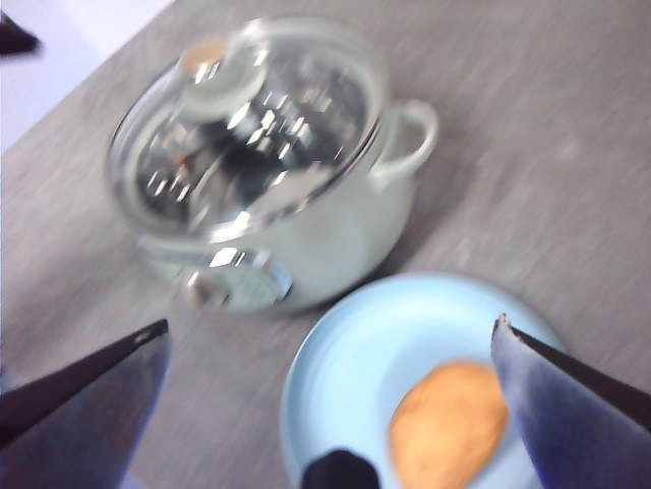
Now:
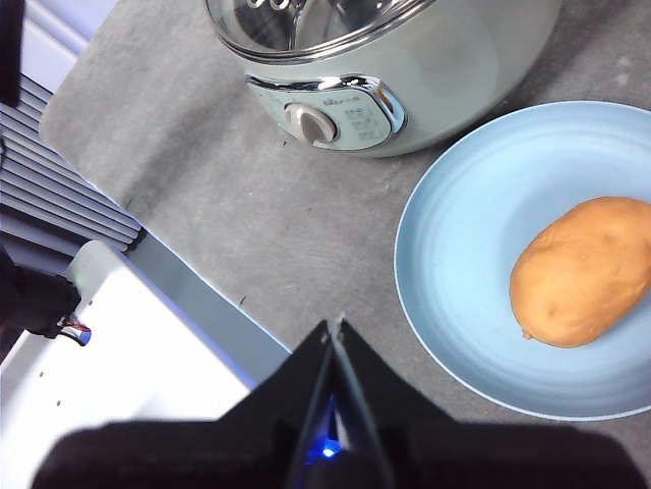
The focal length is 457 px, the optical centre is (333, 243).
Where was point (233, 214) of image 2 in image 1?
hidden
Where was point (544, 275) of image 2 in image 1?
[413, 435]
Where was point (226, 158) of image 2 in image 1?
[112, 309]
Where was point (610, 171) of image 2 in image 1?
[460, 334]
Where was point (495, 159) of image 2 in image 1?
[370, 320]
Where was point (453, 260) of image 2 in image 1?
[336, 416]
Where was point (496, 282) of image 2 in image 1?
[376, 438]
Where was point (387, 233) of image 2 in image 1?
[275, 389]
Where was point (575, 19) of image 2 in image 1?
[425, 207]
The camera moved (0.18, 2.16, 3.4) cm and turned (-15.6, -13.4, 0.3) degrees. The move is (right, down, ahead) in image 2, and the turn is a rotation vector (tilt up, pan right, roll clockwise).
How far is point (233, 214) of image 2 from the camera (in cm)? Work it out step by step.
Same point in image 1: hidden, so can't triangulate
Estimated depth: about 44.5 cm
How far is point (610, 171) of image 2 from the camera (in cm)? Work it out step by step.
Same point in image 1: (460, 334)
Lens distortion: small
Corrected for the turn = (460, 334) rotated by (15.6, 13.4, -0.3) degrees = (583, 209)
Disparity in y = 209 - 171 = 38 px
Pixels from centre = 209 - 243 = -34 px
Depth = (focal length * move down - pixels from centre * move ahead) / disparity = (457 * 2.16 - (-34) * 3.4) / 38 = (987.12 - (-115.6)) / 38 = 1102.72 / 38 = 29.0 cm
